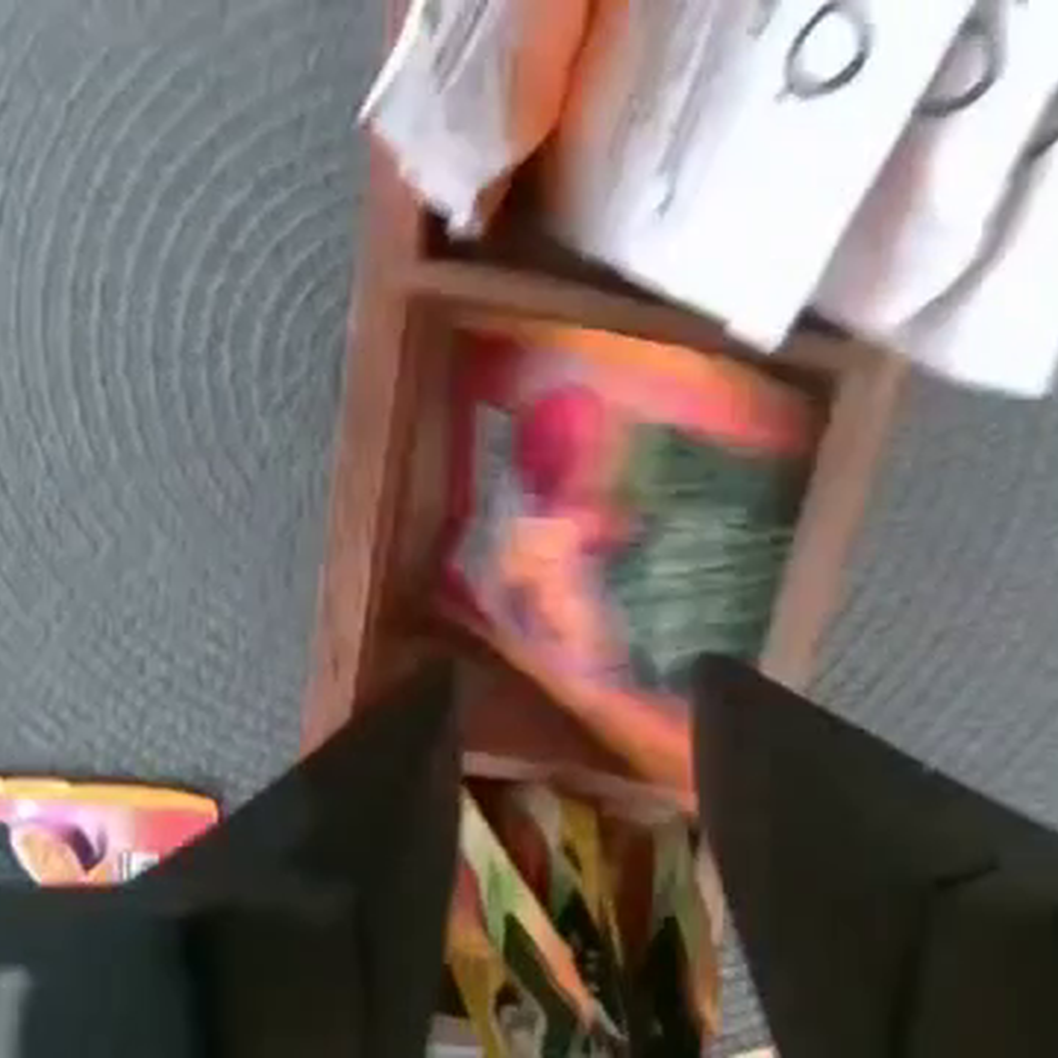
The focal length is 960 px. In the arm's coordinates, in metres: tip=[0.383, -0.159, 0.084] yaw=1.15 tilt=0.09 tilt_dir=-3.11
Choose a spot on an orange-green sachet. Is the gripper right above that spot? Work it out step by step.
Orange-green sachet: at (621, 545)
Spot straight below the gripper: (569, 571)
Gap right in the image: about 0.007 m
Gap up in the image: about 0.006 m
Image right, in the arm's axes = (cos(yaw), sin(yaw)) = (cos(1.15), sin(1.15)) = (0.408, 0.913)
Image up, in the arm's axes = (-sin(yaw), cos(yaw)) = (-0.913, 0.408)
Move = gap right * image right + gap up * image up = 0.007 * (0.408, 0.913) + 0.006 * (-0.913, 0.408) = (-0.003, 0.009) m
New position = tip + move = (0.383, -0.159) + (-0.003, 0.009) = (0.380, -0.150) m
Distance to move = sqrt((-0.003)^2 + 0.009^2) = 0.009 m
Lined up (within 0.02 m)? 0.009 < 0.02, so yes
